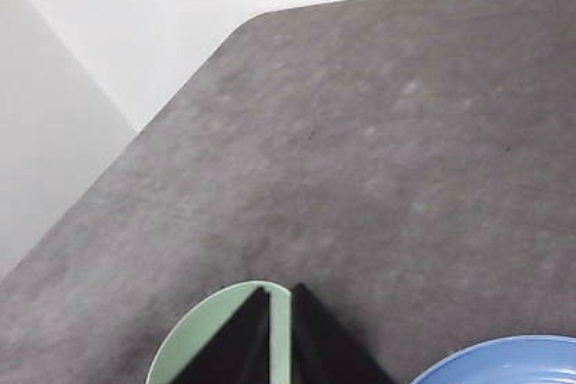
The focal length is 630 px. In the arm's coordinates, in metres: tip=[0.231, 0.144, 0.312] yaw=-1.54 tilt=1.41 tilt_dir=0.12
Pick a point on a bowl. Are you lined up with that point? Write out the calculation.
Bowl: pixel (188, 341)
Spot straight below the gripper: below the picture
Offset right in the picture ≈ -0.226 m
Offset up in the picture ≈ 0.284 m
Picture right, in the arm's axes = (cos(yaw), sin(yaw)) = (cos(-1.54), sin(-1.54)) = (0.031, -1.000)
Picture up, in the arm's axes = (-sin(yaw), cos(yaw)) = (1.000, 0.031)
Move = offset right · picture right + offset up · picture up = -0.226 · (0.031, -1.000) + 0.284 · (1.000, 0.031) = (0.277, 0.235) m
Goal = tip + move = (0.231, 0.144) + (0.277, 0.235) = (0.508, 0.379) m
Distance to move = √(0.277² + 0.235²) = 0.363 m
Lined up (within 0.02 m)? 0.363 ≥ 0.02, so no
